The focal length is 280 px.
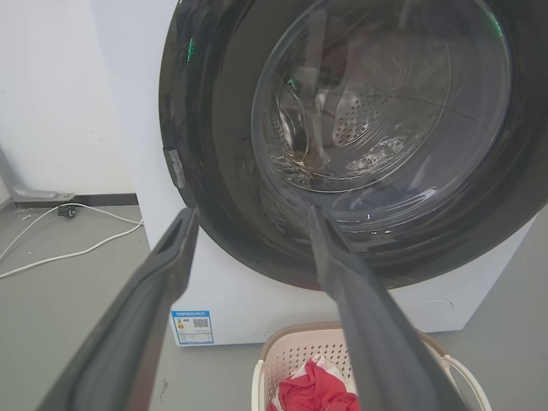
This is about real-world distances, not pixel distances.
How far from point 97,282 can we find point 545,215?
1539 mm

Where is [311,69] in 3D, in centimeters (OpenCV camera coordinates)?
(4.7, -16.8, 34.0)

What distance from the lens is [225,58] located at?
0.917 ft

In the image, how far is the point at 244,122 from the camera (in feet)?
1.080

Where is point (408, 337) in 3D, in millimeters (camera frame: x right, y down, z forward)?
(28, 27, 59)

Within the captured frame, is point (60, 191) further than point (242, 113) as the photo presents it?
Yes

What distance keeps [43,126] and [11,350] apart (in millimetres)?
692

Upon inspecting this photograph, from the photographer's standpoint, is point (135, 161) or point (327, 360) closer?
point (135, 161)

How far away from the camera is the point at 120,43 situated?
0.273m

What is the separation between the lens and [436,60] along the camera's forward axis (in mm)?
335

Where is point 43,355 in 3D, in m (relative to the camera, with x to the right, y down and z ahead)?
(-0.514, 0.337, 0.588)

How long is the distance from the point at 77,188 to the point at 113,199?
0.439 feet

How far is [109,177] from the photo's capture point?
1.023m

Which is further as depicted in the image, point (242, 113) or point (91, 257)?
point (91, 257)

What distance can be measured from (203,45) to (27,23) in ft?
2.781

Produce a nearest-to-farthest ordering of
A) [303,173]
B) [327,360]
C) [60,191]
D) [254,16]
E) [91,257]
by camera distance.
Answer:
[254,16]
[303,173]
[327,360]
[91,257]
[60,191]

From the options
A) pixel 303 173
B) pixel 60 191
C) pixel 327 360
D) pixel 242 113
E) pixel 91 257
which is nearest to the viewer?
pixel 242 113

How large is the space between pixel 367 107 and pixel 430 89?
0.079 meters

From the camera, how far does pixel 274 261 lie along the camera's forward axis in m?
0.415

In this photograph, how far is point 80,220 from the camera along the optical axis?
1018mm

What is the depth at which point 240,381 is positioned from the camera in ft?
1.822

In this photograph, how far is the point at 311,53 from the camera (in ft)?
1.064

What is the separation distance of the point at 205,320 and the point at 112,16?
497mm
